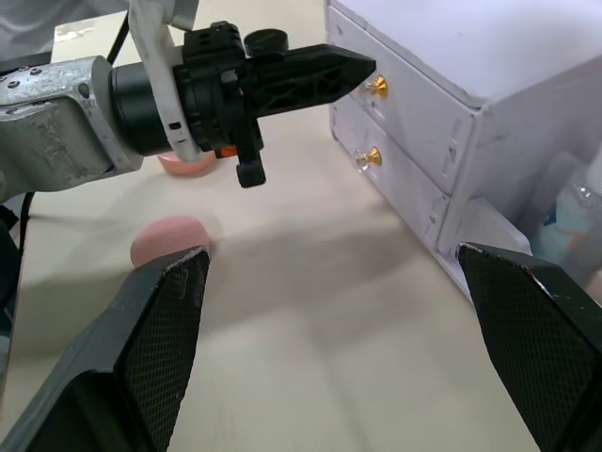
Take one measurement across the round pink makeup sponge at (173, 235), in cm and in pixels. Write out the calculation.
True span ≈ 5.2 cm
Endpoints: (130, 248), (203, 227)
Span in pixels = √((203 − 130)² + (248 − 227)²) = 76 px
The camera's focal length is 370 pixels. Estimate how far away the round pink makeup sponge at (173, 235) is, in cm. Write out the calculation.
Depth = focal length × true span / span in pixels = 370 × 5.2 / 76 = 25.3 cm
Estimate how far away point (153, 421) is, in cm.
6.5
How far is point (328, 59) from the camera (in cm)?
18.0
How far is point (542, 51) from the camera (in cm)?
17.5
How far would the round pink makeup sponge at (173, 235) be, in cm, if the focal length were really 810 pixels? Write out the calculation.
Depth = focal length × true span / span in pixels = 810 × 5.2 / 76 = 55.4 cm
